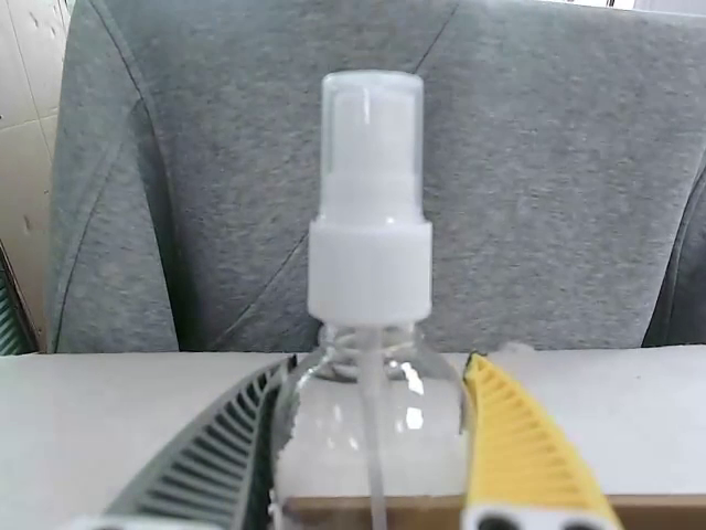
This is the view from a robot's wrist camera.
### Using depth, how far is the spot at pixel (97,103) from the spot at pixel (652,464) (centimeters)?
29.5

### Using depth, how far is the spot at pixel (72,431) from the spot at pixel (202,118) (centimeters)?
15.1

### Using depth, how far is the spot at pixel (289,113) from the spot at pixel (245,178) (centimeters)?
3.8

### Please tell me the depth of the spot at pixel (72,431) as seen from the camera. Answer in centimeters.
21.6

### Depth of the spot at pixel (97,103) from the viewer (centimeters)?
23.1

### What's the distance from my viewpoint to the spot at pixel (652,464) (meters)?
0.219

